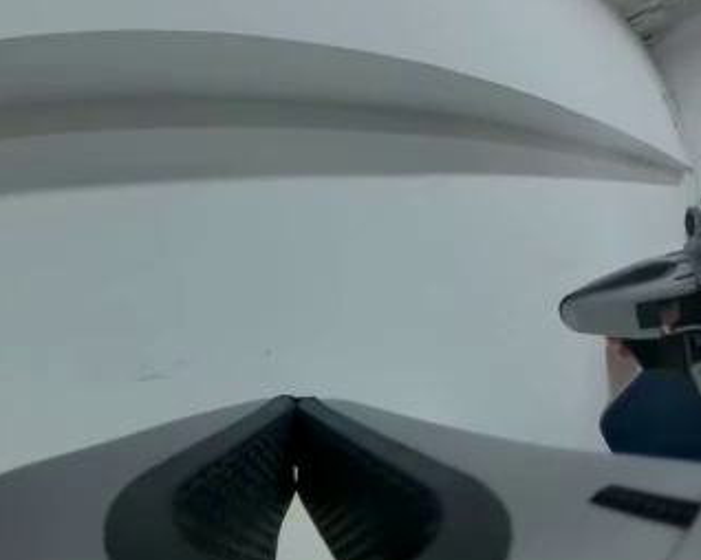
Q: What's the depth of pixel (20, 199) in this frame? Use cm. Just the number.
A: 31.2
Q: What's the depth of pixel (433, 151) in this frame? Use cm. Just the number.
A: 71.4
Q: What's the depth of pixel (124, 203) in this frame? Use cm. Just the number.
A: 39.2
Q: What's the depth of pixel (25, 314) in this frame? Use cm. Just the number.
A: 31.7
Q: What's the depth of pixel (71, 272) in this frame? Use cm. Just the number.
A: 35.3
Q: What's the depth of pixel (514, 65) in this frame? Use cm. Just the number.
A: 66.1
